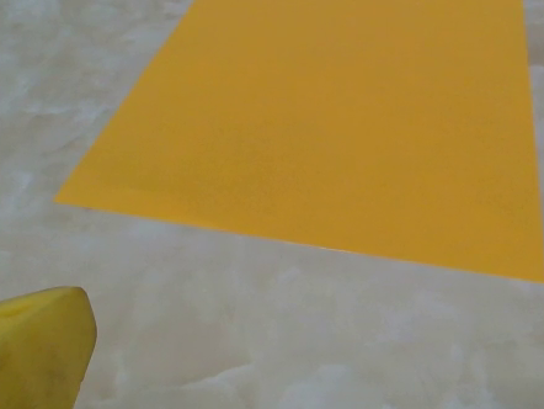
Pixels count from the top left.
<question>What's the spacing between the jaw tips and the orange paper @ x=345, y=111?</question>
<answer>5.6 inches</answer>
